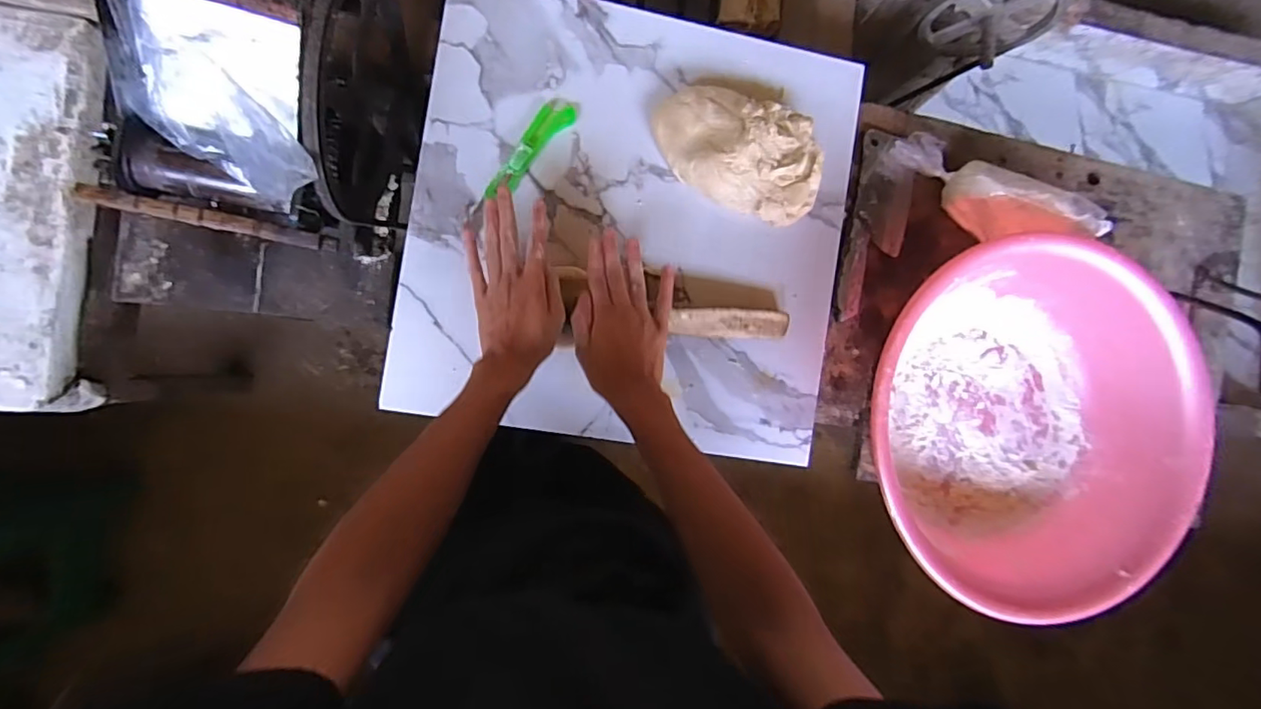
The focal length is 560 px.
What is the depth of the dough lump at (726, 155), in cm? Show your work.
Endpoints: (651, 116), (821, 181)
Actual size: about 20.7 cm
Size in pixels = sqrt((821 - 651)^2 + (181 - 116)^2) = 182 px
Distance = focal length * actual size / size in pixels = 560 * 20.7 / 182 = 63.7 cm
